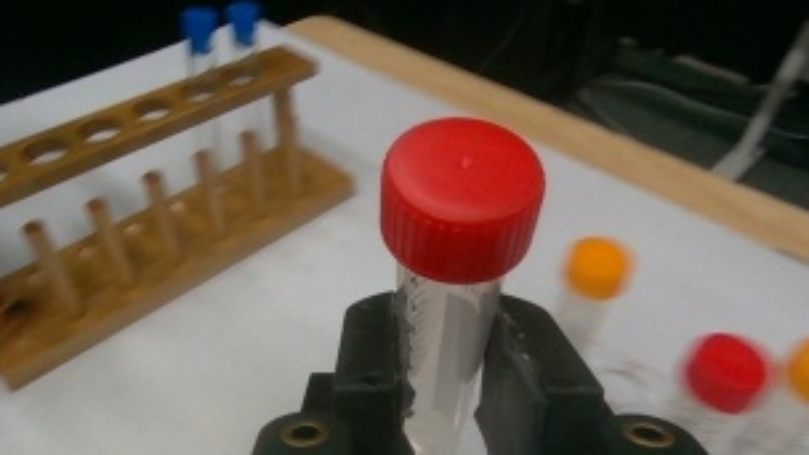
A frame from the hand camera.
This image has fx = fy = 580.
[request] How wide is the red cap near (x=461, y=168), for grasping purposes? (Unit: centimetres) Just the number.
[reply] 1.5
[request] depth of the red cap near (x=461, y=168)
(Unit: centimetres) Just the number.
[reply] 5.8
